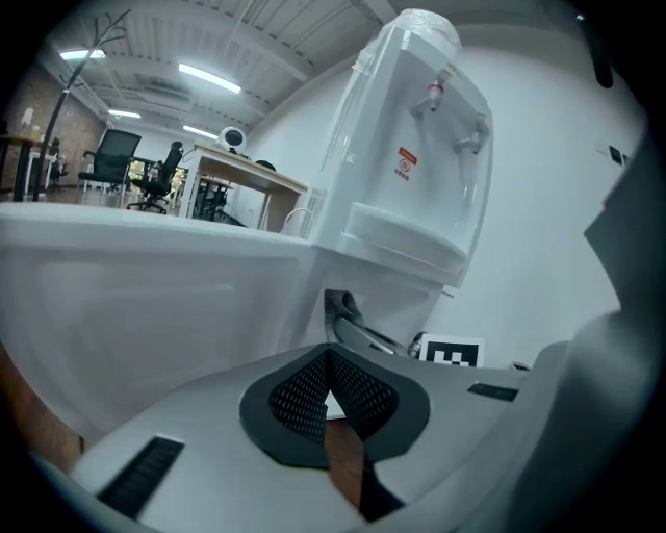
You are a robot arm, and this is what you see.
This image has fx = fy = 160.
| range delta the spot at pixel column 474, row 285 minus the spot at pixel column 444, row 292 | -10.5 centimeters. |
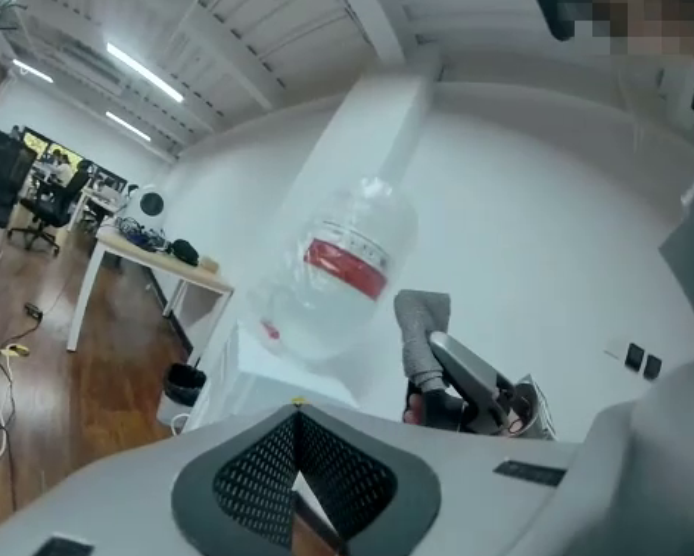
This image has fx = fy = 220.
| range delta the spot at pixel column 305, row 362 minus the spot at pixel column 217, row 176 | -186.7 centimeters. |
